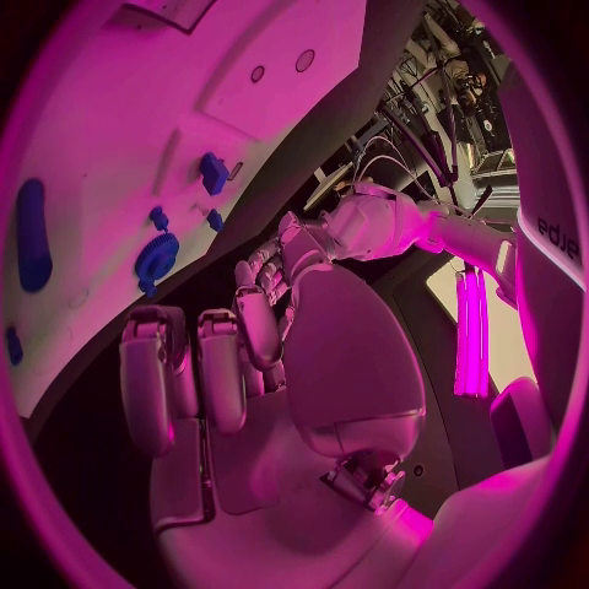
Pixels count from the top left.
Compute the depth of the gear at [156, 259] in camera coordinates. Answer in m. 0.155 m
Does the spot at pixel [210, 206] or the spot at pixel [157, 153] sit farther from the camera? The spot at pixel [210, 206]
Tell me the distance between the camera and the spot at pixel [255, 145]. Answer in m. 0.165 m
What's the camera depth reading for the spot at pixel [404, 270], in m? 2.430 m
